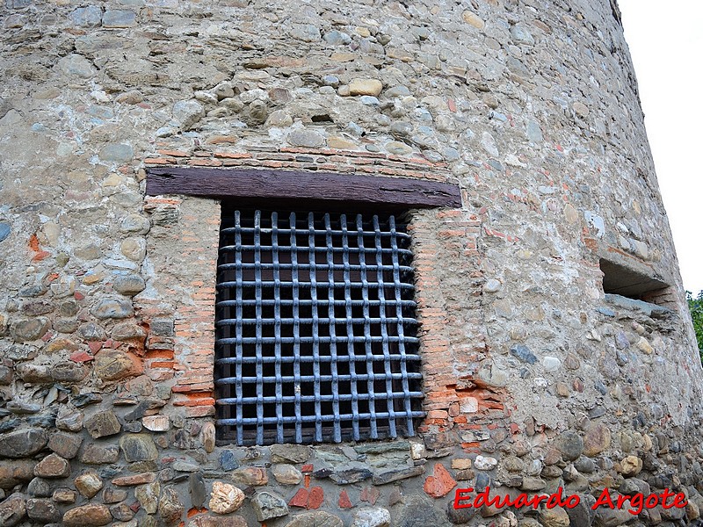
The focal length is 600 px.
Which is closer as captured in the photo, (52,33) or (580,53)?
(52,33)

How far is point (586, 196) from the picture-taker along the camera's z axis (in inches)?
171

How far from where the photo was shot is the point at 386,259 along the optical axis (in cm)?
357

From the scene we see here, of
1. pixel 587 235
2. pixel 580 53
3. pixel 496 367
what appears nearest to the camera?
pixel 496 367

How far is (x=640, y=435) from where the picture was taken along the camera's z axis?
3863mm

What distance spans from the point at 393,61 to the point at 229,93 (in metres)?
1.10

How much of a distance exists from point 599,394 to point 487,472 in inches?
40.7

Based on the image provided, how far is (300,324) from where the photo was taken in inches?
127

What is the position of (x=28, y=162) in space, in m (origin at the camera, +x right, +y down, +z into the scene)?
(-1.75, -0.55, 3.22)

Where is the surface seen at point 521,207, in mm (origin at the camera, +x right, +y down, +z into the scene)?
(1113, -365, 3896)

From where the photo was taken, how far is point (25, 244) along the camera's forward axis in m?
3.06

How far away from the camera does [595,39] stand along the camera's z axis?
5199 millimetres

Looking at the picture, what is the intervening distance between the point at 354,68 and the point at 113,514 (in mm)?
2812

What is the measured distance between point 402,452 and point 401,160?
171cm

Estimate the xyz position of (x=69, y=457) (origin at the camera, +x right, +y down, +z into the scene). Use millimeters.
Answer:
(-1299, 894, 2746)

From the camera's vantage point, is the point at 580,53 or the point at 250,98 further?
the point at 580,53

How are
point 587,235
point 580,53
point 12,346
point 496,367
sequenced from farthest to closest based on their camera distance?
point 580,53 > point 587,235 > point 496,367 > point 12,346

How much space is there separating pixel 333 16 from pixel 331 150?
3.24 ft

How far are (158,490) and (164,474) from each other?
0.07 metres

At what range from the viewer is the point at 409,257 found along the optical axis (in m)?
3.57

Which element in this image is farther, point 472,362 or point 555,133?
point 555,133

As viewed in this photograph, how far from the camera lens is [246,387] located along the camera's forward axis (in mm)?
3342

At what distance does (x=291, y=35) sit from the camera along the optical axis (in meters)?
3.74
